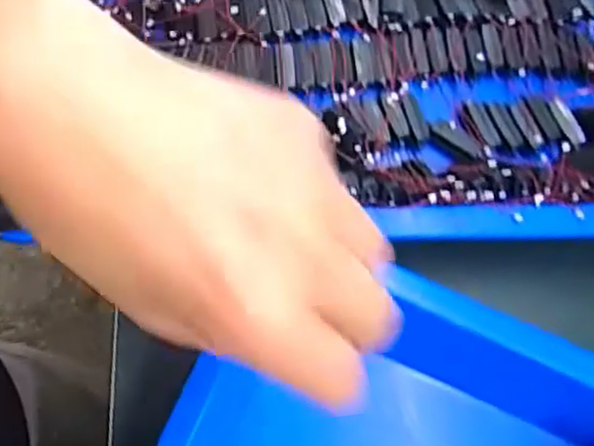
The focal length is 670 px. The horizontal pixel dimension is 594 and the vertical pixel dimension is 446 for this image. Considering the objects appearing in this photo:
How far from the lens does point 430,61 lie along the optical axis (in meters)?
0.367

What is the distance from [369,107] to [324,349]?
19.3 cm

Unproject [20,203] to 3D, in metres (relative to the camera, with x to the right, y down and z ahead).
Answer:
(-0.074, -0.005, 0.175)

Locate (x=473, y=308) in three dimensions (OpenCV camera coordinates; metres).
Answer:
(0.072, 0.034, 0.291)

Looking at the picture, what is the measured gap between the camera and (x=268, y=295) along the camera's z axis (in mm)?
171

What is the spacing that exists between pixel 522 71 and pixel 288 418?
222 mm

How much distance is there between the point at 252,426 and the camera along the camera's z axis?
12.36 inches

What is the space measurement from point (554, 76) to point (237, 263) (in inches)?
10.92

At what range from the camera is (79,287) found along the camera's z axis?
103.4 cm

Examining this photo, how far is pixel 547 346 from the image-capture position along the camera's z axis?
289mm

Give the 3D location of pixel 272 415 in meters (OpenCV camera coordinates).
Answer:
(-0.012, 0.086, 0.315)

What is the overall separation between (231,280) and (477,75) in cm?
25.4

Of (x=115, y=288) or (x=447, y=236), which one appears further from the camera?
(x=447, y=236)

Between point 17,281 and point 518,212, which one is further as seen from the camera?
point 17,281

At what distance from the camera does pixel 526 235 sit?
0.308 m

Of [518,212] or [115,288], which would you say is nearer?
[115,288]

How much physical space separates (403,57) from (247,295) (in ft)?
0.775

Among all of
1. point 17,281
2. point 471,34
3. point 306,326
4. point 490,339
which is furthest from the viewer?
point 17,281

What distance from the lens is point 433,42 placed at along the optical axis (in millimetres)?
370

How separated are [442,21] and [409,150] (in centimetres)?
8.1

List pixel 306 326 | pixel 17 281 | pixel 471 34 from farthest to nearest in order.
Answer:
pixel 17 281 > pixel 471 34 > pixel 306 326

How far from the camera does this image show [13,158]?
168mm

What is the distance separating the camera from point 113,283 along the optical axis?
182 millimetres
